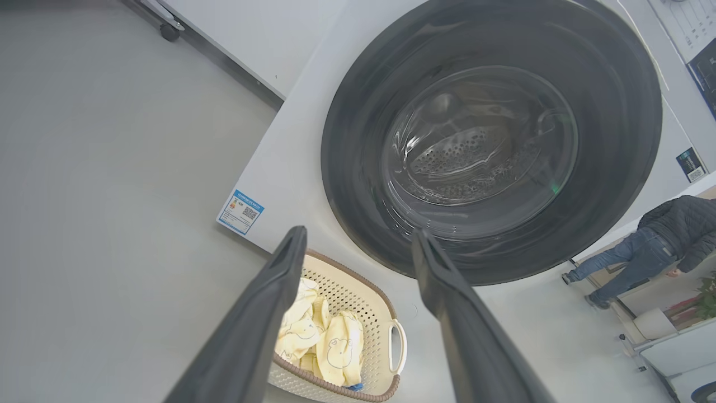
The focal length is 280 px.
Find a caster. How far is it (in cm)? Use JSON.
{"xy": [170, 32], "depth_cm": 91.9}
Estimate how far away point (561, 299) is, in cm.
199.1
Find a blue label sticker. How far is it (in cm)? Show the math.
Pixel: (242, 211)
Opposite edges: (227, 204), (254, 221)
Size in pixels = √((254 − 227)² + (221 − 204)²) = 32 px
Actual size ≈ 6.2 cm
Depth = focal length × actual size ÷ size in pixels = 280 × 6.2 ÷ 32 = 54.2 cm
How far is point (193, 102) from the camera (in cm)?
82.5
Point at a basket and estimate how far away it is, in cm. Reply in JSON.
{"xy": [351, 294], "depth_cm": 61.3}
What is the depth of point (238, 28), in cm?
91.2
